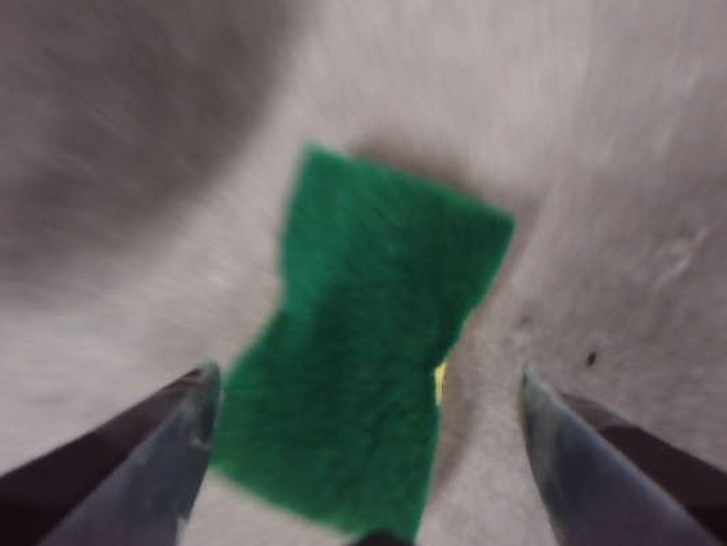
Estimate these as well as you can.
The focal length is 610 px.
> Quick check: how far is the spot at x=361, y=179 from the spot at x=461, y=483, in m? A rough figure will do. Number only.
0.10
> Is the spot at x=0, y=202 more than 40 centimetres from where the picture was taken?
no
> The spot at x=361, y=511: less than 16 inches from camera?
yes
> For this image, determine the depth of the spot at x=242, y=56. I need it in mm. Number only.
218
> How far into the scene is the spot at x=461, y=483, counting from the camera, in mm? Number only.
197
